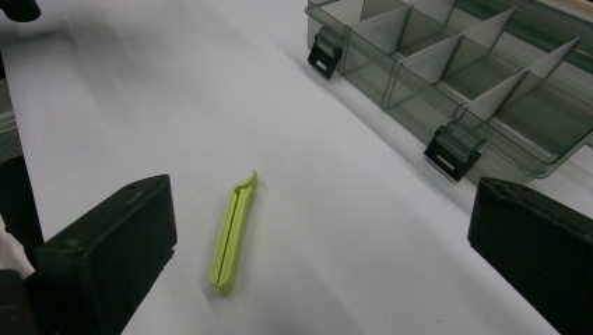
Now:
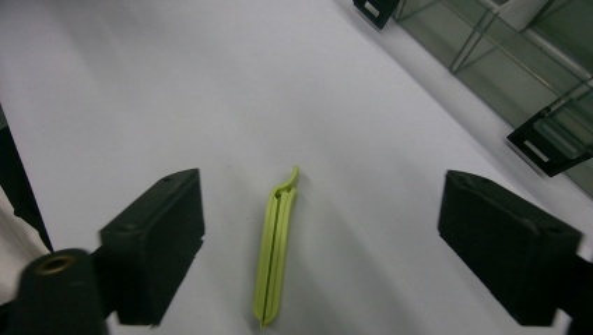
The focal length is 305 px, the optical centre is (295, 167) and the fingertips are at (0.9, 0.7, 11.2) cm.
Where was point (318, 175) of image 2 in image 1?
[274, 181]
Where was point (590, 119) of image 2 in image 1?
[469, 131]
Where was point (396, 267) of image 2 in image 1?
[335, 250]
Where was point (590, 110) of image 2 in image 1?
[467, 125]
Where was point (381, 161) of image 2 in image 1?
[325, 171]
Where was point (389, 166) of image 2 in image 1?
[332, 175]
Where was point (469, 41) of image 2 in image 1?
[389, 84]
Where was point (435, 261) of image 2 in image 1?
[368, 246]
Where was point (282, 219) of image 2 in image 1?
[239, 208]
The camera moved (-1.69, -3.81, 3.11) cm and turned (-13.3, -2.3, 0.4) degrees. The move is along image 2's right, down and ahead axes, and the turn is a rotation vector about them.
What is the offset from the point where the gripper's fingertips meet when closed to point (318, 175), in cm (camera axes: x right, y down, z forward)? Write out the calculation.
In image 1: (274, 181)
Lens distortion: small
Without the rotation = (274, 181) rotated by (13.3, 2.3, -0.4) degrees = (286, 110)
Parallax in y = 110 - 175 = -65 px
Pixels from centre = 110 - 167 = -57 px
Depth = (focal length * move down - pixels from centre * move ahead) / parallax = (305 * (-3.81) - (-57) * 3.11) / (-65) = (-1162.05 - (-177.27)) / (-65) = -984.78 / (-65) = 15.2 cm
Right of the camera = (x - centre x) * depth / focal length = (318 - 295) * 15.2 / 305 = 1.1 cm
Down from the camera = (y - centre y) * depth / focal length = (175 - 167) * 15.2 / 305 = 0.4 cm
Offset = (right, down, depth) - fingertips = (1.1, 0.4, 15.2) - (0.9, 0.7, 11.2) = (0.2, -0.3, 4.0) cm
Between the fingers? no
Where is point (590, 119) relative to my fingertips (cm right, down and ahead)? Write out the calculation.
In image 1: (469, 131)
Lens distortion: small
Without the rotation = (469, 131) rotated by (13.3, 2.3, -0.4) degrees = (496, 52)
Parallax in x = 496 - 590 = -94 px
Pixels from centre = 496 - 295 = 201 px
Depth = (focal length * move right - pixels from centre * move ahead) / parallax = (305 * (-1.69) - 201 * 3.11) / (-94) = (-515.45 - 625.11) / (-94) = -1140.56 / (-94) = 12.1 cm
Right of the camera = (x - centre x) * depth / focal length = (590 - 295) * 12.1 / 305 = 11.7 cm
Down from the camera = (y - centre y) * depth / focal length = (119 - 167) * 12.1 / 305 = -1.9 cm
Offset = (right, down, depth) - fingertips = (11.7, -1.9, 12.1) - (0.9, 0.7, 11.2) = (10.8, -2.6, 0.9) cm
Between the fingers? no
